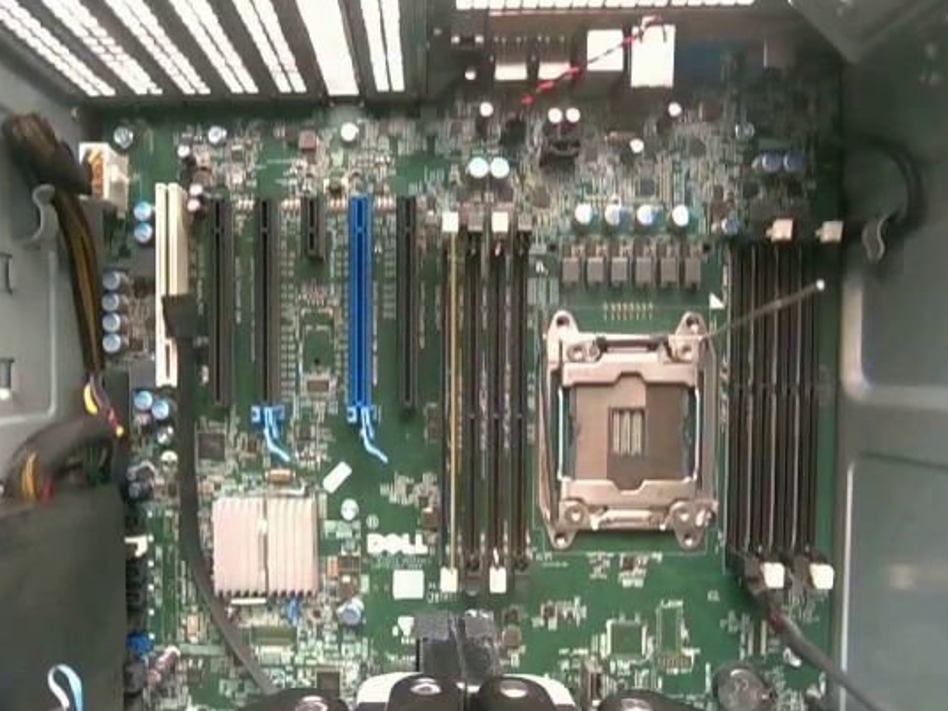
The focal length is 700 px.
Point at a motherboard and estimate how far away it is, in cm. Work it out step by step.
Position in the image: (476, 404)
Endpoints: (133, 392), (832, 390)
Span in the image = √((832 − 133)² + (392 − 390)²) = 699 px
True span ≈ 30.4 cm
Depth = focal length × true span ÷ span in the image = 700 × 30.4 ÷ 699 = 30.4 cm
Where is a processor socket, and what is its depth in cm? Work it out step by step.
Position in the image: (630, 400)
Endpoints: (627, 528), (630, 334)
Span in the image = √((630 − 627)² + (528 − 334)²) = 194 px
True span ≈ 8.4 cm
Depth = focal length × true span ÷ span in the image = 700 × 8.4 ÷ 194 = 30.3 cm
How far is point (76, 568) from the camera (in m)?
0.249
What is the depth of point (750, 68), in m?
0.290
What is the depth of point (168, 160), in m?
0.306
